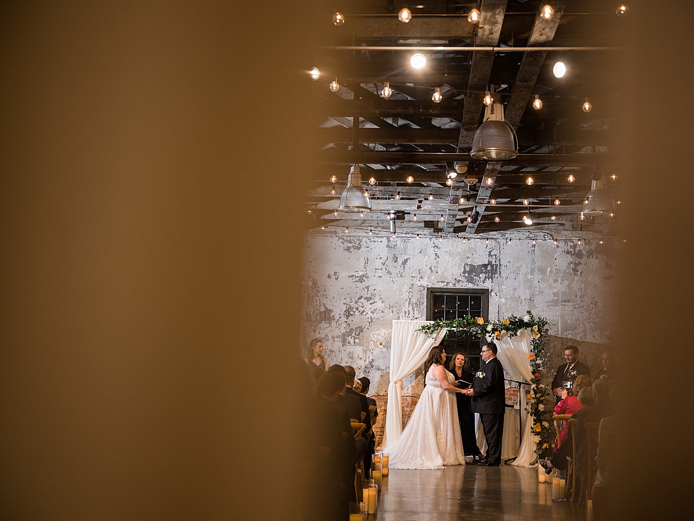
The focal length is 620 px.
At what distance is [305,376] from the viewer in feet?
11.4

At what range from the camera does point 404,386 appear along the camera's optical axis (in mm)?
11337

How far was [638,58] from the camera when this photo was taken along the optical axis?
182 cm

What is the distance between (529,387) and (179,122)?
9752 millimetres

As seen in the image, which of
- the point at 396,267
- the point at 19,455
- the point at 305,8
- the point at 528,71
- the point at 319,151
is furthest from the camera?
the point at 396,267

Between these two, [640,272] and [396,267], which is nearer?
[640,272]

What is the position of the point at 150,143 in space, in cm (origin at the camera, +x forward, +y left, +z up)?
(124, 39, 23)

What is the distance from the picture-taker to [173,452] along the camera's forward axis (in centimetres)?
132

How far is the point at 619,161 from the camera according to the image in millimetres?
1916

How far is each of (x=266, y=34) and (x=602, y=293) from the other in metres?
10.4

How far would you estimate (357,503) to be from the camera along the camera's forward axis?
4.62 m

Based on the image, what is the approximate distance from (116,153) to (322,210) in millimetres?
9220

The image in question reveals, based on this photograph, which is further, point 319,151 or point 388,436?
point 388,436

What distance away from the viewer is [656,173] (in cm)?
175

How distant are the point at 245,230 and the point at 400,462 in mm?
7280

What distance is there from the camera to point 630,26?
6.22 feet

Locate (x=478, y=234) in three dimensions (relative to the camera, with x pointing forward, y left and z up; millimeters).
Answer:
(11622, -2475, 484)

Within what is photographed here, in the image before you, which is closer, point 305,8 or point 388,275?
point 305,8

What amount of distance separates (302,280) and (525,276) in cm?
961

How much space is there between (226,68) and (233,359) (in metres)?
0.76

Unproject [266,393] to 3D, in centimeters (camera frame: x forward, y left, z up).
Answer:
(199, 26, -42)

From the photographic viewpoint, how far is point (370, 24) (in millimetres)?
3806

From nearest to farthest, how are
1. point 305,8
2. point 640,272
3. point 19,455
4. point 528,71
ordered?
point 19,455 < point 640,272 < point 305,8 < point 528,71
